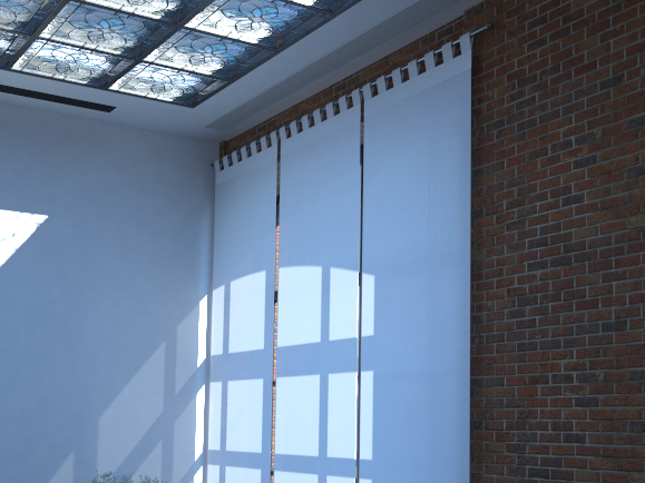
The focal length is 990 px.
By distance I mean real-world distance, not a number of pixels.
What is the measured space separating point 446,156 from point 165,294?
367cm

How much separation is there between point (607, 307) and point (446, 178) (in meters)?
1.60

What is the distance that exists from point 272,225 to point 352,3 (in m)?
2.40

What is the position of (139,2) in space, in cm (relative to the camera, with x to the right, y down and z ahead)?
(-118, -154, 663)

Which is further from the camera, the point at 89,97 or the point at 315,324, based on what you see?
the point at 89,97

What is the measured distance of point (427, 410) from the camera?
20.6 feet

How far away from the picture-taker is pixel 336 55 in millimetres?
7346

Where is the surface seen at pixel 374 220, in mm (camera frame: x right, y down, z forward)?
(373, -143, 7048)

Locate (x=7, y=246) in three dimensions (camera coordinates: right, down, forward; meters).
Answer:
(-2.66, 0.05, 8.47)

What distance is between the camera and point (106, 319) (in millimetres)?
8813

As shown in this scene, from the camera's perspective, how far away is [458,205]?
625 centimetres

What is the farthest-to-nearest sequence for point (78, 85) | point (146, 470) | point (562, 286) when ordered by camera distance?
point (146, 470), point (78, 85), point (562, 286)

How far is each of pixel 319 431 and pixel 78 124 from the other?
3633 mm

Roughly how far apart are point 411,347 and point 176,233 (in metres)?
3.50

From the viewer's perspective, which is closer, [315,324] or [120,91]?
[315,324]

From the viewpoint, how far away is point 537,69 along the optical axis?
19.3 ft

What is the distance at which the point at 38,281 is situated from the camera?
8.56 metres

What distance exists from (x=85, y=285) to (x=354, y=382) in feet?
9.71

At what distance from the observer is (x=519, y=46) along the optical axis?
6.05 metres

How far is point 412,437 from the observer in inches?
250

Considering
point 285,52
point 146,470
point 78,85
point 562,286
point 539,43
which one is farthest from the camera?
point 146,470

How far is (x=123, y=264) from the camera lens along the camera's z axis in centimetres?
898

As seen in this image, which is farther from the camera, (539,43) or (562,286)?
(539,43)
